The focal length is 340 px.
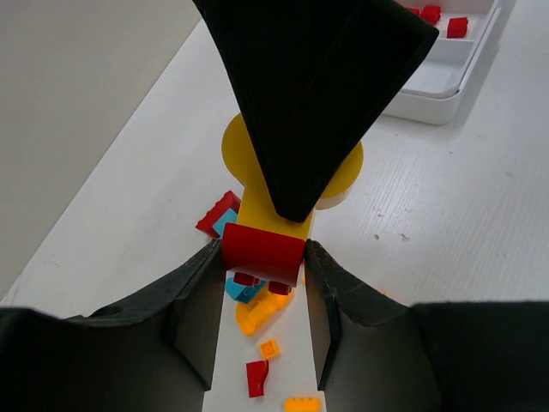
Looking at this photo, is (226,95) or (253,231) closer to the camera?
(253,231)

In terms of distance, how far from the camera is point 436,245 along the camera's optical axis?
1.088 ft

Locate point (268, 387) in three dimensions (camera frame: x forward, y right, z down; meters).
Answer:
(0.335, -0.009, 0.177)

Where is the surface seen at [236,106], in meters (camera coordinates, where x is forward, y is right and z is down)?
(0.514, -0.062, -0.160)

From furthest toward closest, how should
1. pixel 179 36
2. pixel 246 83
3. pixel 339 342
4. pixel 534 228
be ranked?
pixel 179 36, pixel 534 228, pixel 246 83, pixel 339 342

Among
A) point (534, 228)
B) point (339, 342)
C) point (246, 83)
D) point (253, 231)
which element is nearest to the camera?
point (339, 342)

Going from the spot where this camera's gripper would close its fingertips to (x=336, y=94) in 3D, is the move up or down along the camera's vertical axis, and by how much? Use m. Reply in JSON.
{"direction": "up", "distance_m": 0.053}

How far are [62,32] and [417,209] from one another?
0.527m

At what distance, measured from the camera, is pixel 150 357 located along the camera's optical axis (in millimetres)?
63

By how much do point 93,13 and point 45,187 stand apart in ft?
0.896

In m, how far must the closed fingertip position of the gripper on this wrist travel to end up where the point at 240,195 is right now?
0.299

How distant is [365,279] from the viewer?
343 mm

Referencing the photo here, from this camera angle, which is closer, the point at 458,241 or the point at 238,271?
the point at 238,271

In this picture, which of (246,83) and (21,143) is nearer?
(246,83)

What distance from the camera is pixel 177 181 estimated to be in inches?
19.52

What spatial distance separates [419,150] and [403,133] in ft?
0.100

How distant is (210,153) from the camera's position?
0.494m

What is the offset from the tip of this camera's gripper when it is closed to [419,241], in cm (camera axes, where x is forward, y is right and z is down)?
(18.9, 15.0, 1.5)

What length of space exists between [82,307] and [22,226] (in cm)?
17.3

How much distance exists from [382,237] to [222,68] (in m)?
0.396

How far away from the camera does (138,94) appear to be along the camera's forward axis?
1.956ft

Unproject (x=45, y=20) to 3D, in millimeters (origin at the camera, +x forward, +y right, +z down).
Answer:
(446, -311, -256)

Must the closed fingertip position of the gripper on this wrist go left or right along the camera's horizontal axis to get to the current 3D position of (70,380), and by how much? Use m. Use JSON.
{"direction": "left", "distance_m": 0.022}

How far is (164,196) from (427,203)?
35.4cm

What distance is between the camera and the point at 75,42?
1.591 feet

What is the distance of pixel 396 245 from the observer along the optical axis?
345 millimetres

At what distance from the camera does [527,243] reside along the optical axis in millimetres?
304
